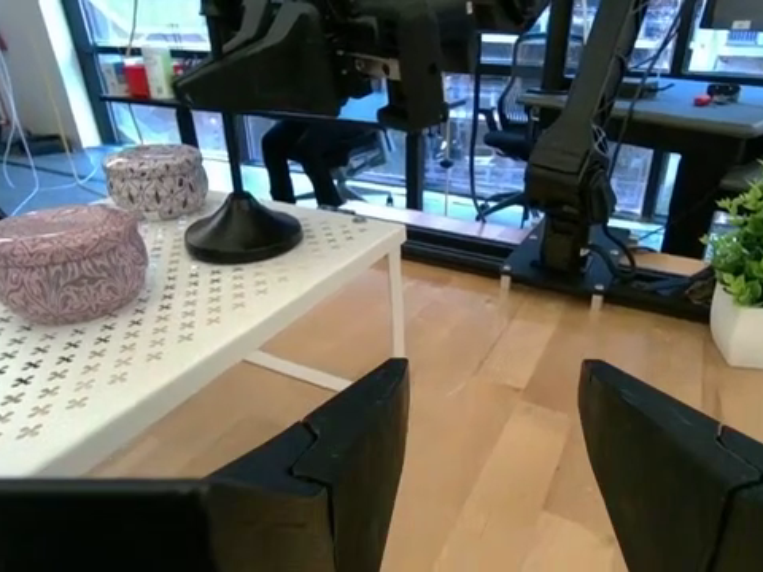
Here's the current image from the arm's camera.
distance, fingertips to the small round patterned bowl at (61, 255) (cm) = 20.7
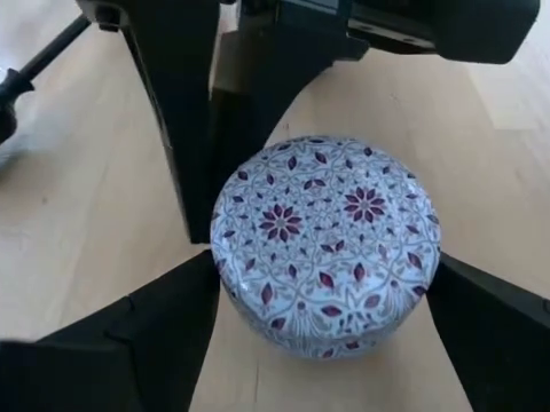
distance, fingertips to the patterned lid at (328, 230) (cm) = 2.4
